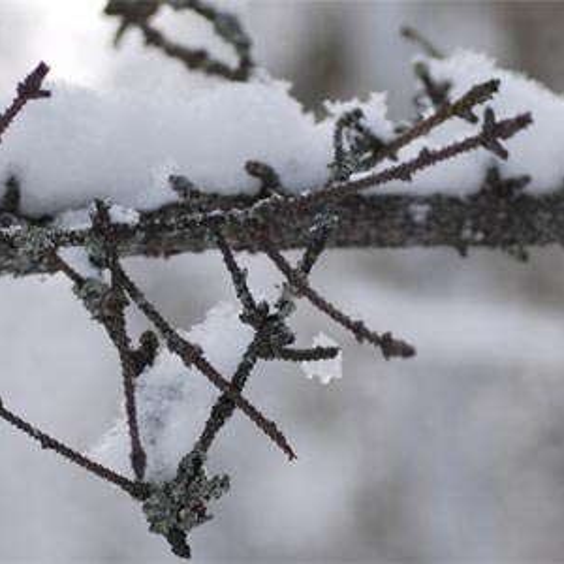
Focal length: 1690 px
- Could you check which is nearer to the camera, the spot at pixel (418, 230) or the bare twig at pixel (416, 162)?
A: the spot at pixel (418, 230)
B: the bare twig at pixel (416, 162)
- B
- Tell which is farther away: the spot at pixel (217, 143) or the thin twig at pixel (250, 360).
A: the spot at pixel (217, 143)
B: the thin twig at pixel (250, 360)
- A
- Checking: how far is the spot at pixel (314, 162) from my camera right now?
A: 47.1 centimetres
B: 5.2 centimetres
C: 22.6 centimetres
D: 10.8 centimetres
- A
- Could you tell me how far apart the spot at pixel (314, 158) and the bare twig at pixel (416, 162) really are?
A: 11.1 centimetres
B: 5.3 centimetres
C: 23.3 centimetres
- A
- I'd like the distance from the camera to the spot at pixel (314, 158).
A: 79.7 centimetres
B: 227.6 centimetres
C: 134.7 centimetres
D: 47.1 centimetres
- D
- Tell me how far it is between the thin twig at pixel (250, 360) and the spot at pixel (314, 162).
A: 5.1 centimetres
B: 9.3 centimetres
C: 2.8 centimetres
- B
